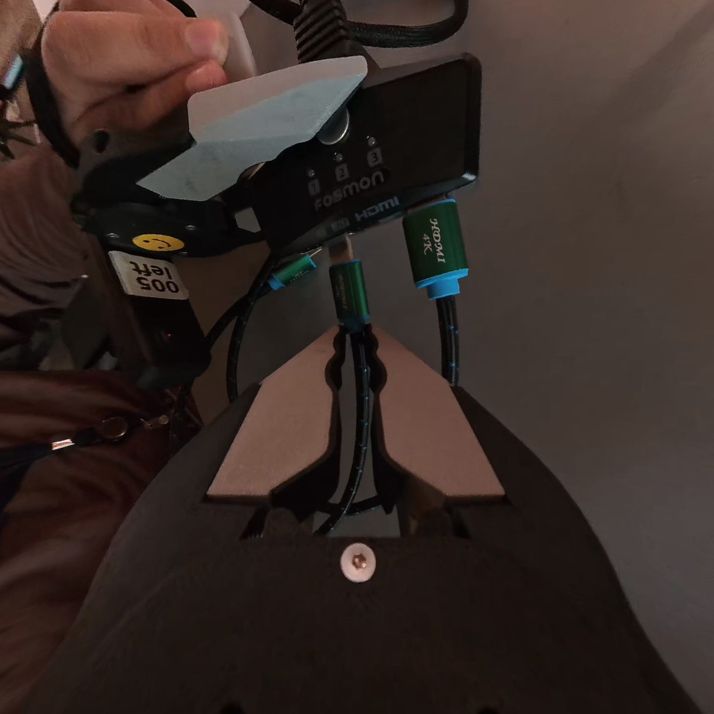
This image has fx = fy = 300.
<question>What is the depth value of the point at x=573, y=29? Use cm. Roughly is fine. Digits only.</question>
<answer>15</answer>
<question>What is the depth value of the point at x=186, y=457? Use cm. Roughly is fine. Digits only.</question>
<answer>7</answer>
<question>What is the depth value of the point at x=349, y=292? Use cm. Roughly is fine. Digits only.</question>
<answer>14</answer>
